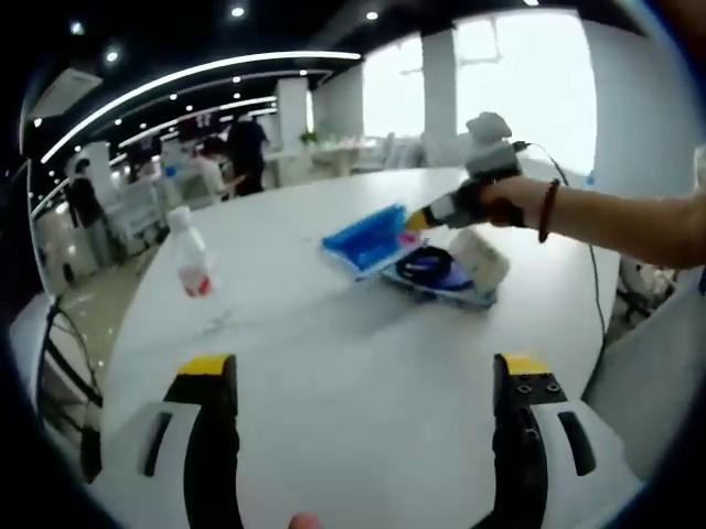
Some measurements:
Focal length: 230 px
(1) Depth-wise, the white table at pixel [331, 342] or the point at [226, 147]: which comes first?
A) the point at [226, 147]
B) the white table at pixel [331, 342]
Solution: B)
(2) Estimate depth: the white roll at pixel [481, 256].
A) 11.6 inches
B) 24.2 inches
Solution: A)
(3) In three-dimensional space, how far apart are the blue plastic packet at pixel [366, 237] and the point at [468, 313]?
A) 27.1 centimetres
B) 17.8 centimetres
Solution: B)
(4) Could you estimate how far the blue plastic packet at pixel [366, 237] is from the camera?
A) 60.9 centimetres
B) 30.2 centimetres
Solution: B)
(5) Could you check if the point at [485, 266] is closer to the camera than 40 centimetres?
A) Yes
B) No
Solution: A)
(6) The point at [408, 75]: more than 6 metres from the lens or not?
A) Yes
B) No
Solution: B)
